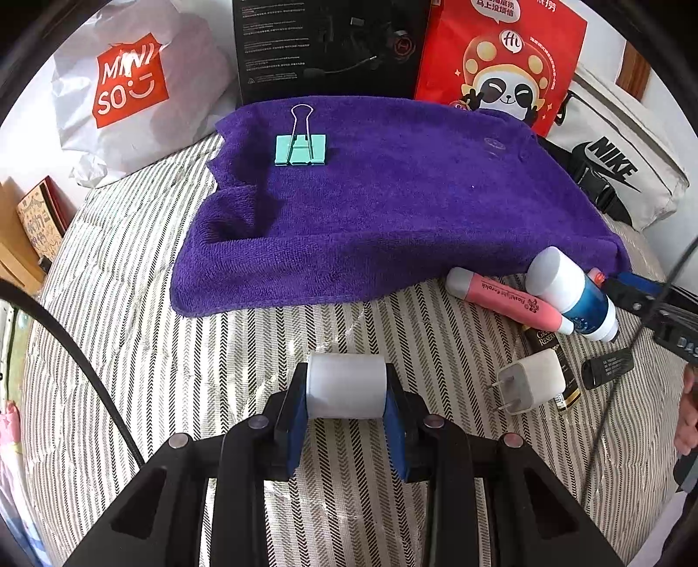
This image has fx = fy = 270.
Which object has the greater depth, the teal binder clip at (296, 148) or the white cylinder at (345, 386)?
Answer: teal binder clip
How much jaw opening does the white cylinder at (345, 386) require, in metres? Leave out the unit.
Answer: 0.031
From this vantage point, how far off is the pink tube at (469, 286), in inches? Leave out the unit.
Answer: 5.5
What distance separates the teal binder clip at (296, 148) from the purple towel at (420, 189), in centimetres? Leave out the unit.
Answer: 10.5
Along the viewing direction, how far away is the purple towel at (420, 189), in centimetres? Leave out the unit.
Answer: 19.0
